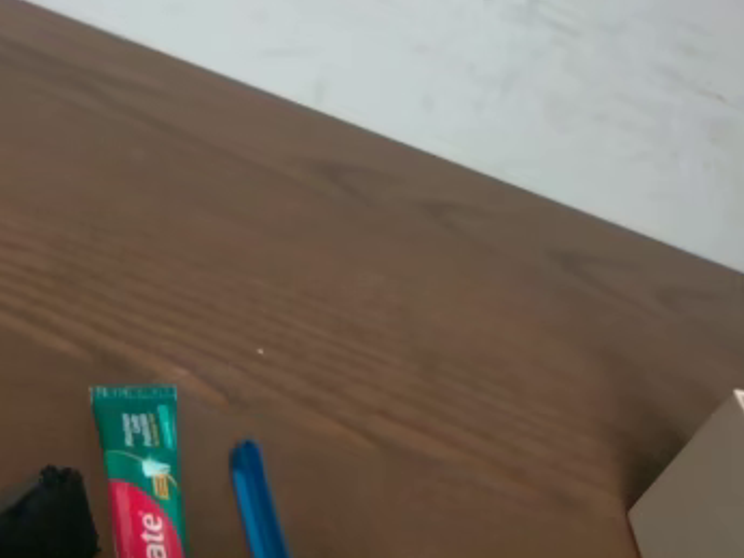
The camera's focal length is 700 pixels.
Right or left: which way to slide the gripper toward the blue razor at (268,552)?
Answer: Left!
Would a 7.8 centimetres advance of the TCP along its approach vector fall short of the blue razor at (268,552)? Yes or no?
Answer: yes
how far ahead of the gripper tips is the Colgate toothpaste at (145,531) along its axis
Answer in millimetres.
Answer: 96 millimetres from the fingertips.
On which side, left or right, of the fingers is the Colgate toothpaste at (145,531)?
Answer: The Colgate toothpaste at (145,531)? left.
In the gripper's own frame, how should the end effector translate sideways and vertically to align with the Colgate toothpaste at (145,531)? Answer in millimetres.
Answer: Shift 88 millimetres left and 113 millimetres down.
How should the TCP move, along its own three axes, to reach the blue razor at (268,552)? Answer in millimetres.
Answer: It's 53 millimetres left, 140 millimetres down and 110 millimetres forward in the gripper's frame.
